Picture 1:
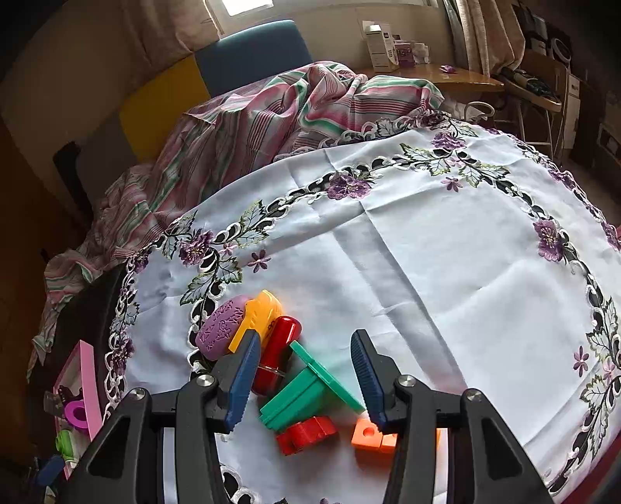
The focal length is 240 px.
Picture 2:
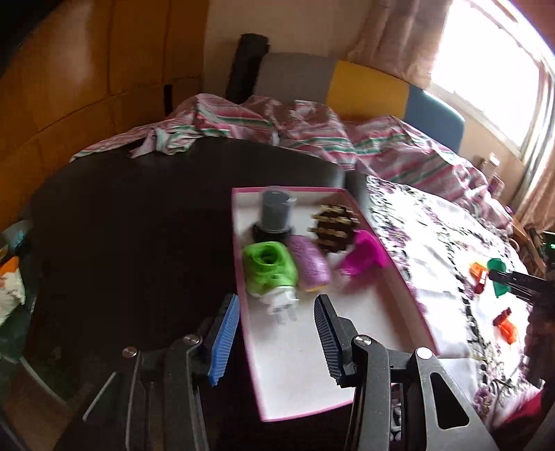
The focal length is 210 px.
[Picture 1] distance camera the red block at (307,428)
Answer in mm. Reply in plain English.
The red block at (307,428) lies at roughly 125 millimeters from the camera.

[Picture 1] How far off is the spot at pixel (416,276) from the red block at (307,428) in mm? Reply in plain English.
Straight-line distance, the red block at (307,428) to the spot at pixel (416,276): 160 millimeters.

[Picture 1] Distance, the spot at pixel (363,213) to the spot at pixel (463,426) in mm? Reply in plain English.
The spot at pixel (363,213) and the spot at pixel (463,426) are 245 millimeters apart.

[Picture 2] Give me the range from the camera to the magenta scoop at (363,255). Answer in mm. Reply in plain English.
Relative to the camera, the magenta scoop at (363,255) sits at a depth of 243 millimeters.

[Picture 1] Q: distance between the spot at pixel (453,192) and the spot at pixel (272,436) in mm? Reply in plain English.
Taking depth into account, the spot at pixel (453,192) and the spot at pixel (272,436) are 331 millimeters apart.

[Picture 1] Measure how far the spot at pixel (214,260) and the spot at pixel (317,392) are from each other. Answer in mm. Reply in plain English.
From the spot at pixel (214,260) to the spot at pixel (317,392) it is 225 millimeters.

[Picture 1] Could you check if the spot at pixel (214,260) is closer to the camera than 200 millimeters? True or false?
False

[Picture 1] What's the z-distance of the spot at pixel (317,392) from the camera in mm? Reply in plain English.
The distance between the camera and the spot at pixel (317,392) comes out to 145 millimeters.

